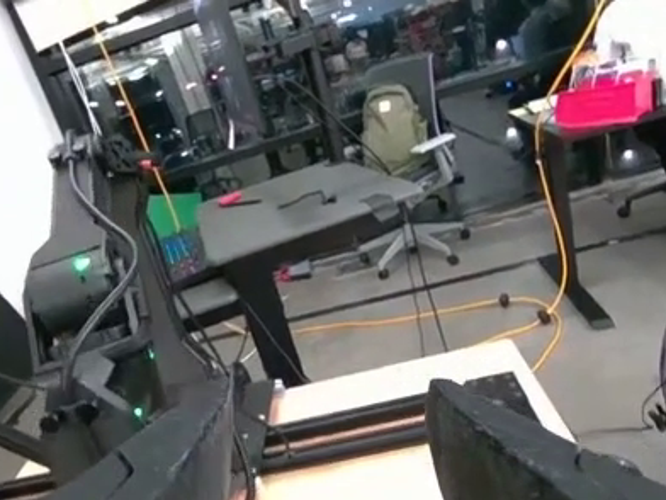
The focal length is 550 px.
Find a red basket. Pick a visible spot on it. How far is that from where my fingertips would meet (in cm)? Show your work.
Where the fingertips would meet: pixel (339, 399), depth ~ 10.9 cm
Red basket: pixel (609, 101), depth ~ 198.1 cm
Ahead = object depth - fingertip depth = 198.1 - 10.9 = 187.2 cm
Right of the fingertips ~ 116.9 cm
Down from the fingertips ~ -76.6 cm
Straight-line distance = sqrt(ahead**2 + right**2 + down**2) = sqrt(187.2**2 + 116.9**2 + (-76.6)**2) = 233.6 cm
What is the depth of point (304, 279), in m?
3.808
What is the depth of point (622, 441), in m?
1.710
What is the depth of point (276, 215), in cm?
127.9
